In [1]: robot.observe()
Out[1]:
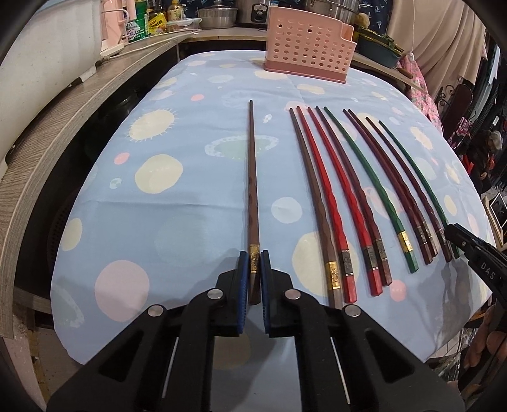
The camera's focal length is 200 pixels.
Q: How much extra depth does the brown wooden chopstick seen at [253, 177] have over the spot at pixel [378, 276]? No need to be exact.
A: roughly 5 centimeters
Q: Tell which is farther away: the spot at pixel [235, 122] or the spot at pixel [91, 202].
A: the spot at pixel [235, 122]
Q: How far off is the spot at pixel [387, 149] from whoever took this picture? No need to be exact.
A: roughly 21 centimeters
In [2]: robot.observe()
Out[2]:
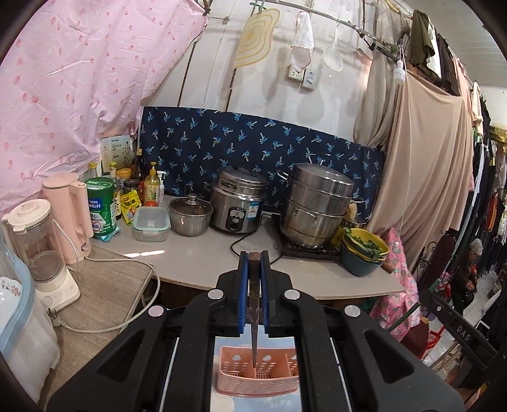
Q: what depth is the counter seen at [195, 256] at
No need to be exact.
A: roughly 65 centimeters
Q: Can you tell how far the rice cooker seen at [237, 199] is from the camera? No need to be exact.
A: roughly 77 centimeters
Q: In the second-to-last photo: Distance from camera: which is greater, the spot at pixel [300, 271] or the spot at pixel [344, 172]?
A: the spot at pixel [344, 172]
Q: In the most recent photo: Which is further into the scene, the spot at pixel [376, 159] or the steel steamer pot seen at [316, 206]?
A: the spot at pixel [376, 159]
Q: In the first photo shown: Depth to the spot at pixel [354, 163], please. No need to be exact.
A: roughly 19 centimeters
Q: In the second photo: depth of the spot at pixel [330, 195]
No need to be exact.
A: roughly 69 centimeters
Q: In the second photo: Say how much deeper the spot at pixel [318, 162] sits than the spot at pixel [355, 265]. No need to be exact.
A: roughly 31 centimeters
